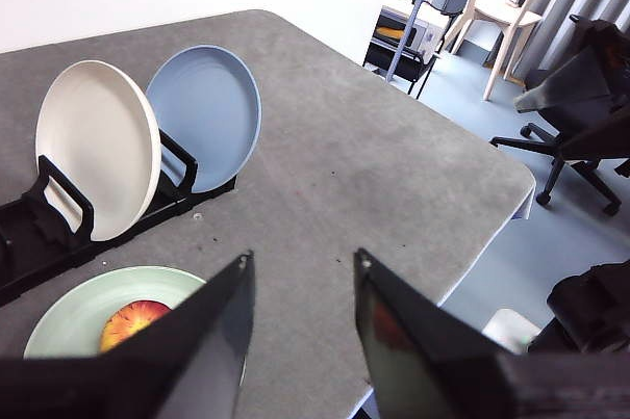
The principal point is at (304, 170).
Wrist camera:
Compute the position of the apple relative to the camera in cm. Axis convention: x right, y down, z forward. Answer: (-15.2, 13.2, 42.8)
